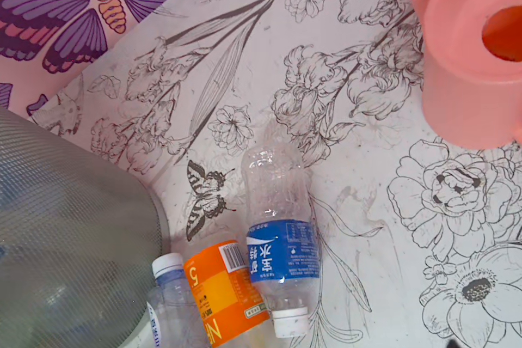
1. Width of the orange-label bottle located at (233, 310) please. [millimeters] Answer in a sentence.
A grasp on the orange-label bottle located at (233, 310) requires a jaw opening of about 52mm.
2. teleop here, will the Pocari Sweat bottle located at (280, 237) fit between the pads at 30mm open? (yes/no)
No
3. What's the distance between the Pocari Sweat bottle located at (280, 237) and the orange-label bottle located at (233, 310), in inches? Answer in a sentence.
The direct distance between the Pocari Sweat bottle located at (280, 237) and the orange-label bottle located at (233, 310) works out to 2.9in.
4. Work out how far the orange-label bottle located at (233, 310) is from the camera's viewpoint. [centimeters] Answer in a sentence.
From the lens, the orange-label bottle located at (233, 310) is about 32.3cm away.
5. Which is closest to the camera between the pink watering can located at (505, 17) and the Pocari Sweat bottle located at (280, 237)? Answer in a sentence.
Of the pink watering can located at (505, 17) and the Pocari Sweat bottle located at (280, 237), the shallower in depth is the pink watering can.
